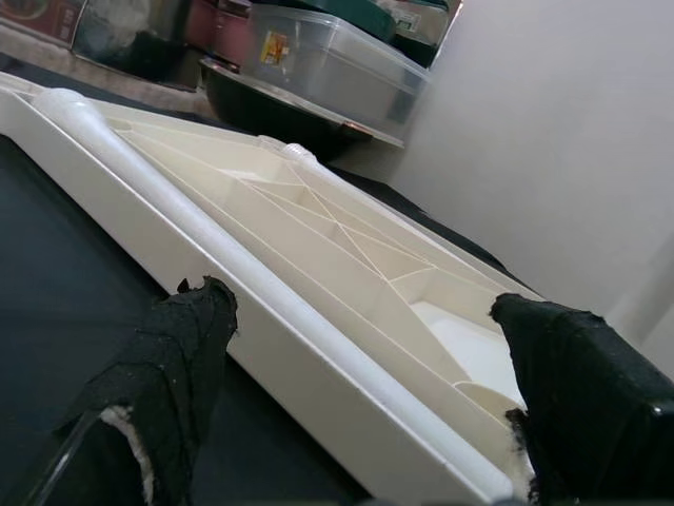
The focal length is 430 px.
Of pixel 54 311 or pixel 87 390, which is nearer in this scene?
pixel 87 390

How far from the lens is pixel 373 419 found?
0.14 metres

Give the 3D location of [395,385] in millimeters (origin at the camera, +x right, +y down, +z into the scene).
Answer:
(20, 47, 153)

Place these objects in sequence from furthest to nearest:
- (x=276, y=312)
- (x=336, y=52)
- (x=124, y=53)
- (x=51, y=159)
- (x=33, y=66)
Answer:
(x=124, y=53), (x=336, y=52), (x=33, y=66), (x=51, y=159), (x=276, y=312)

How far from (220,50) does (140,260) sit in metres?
0.88

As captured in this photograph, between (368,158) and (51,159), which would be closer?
(51,159)

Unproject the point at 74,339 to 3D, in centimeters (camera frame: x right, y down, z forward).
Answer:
(-10.2, 3.3, 16.3)

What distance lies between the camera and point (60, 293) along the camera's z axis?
18.1cm

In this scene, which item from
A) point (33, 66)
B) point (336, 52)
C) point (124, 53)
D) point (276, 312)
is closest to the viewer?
point (276, 312)

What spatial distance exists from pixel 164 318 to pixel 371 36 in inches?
29.65

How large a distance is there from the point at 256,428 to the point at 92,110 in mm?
237

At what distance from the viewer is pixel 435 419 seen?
0.14 meters

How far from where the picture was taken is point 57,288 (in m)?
0.18

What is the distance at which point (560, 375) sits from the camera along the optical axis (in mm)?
77

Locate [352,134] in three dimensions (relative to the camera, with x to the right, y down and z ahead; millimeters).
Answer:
(21, -211, 758)

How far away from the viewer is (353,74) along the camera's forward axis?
726 mm

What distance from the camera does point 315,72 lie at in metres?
0.70

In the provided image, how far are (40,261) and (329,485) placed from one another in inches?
6.31

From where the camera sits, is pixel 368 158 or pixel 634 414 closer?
pixel 634 414

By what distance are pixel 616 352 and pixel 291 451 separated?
0.12m

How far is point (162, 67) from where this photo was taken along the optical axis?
2.932ft

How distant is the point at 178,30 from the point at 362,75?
443mm

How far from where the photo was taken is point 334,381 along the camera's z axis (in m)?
0.15
